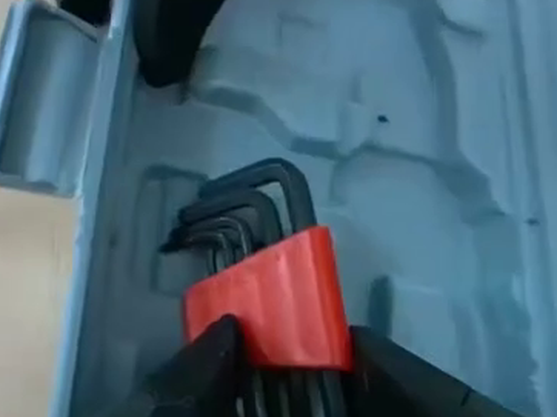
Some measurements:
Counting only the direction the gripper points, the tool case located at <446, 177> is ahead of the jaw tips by sixty-one millimetres.
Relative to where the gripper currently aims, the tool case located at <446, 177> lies fifty-three millimetres to the right and twenty-six millimetres up.
